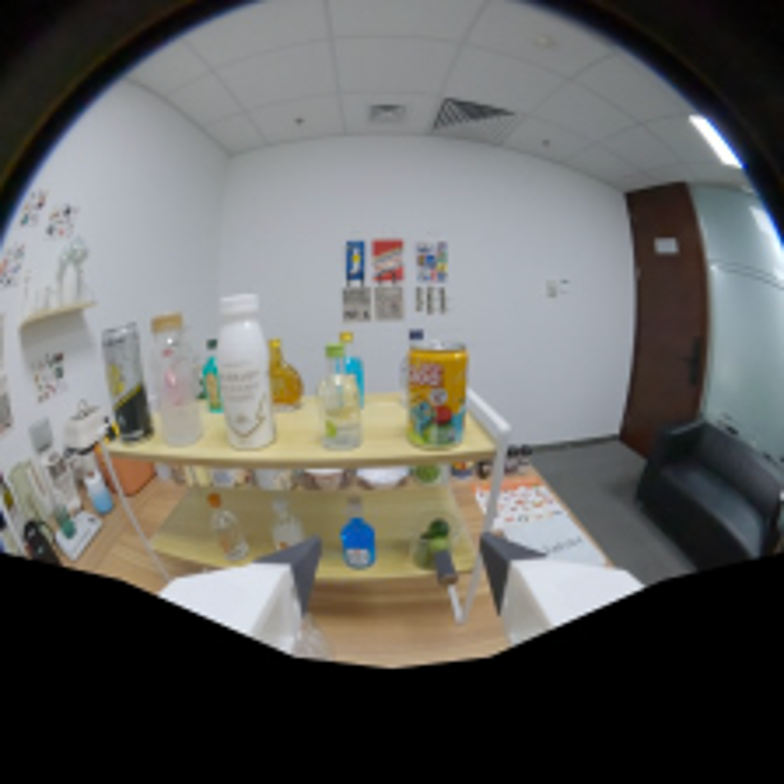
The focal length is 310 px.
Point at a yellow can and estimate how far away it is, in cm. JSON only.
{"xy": [435, 393], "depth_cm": 26.0}
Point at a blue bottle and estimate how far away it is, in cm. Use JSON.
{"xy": [358, 537], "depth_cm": 31.9}
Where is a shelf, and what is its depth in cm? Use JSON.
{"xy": [299, 460], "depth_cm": 26.4}
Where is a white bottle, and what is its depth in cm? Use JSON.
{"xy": [243, 372], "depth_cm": 25.5}
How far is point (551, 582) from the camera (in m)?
0.069
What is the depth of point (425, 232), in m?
1.867
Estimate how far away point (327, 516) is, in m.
0.433
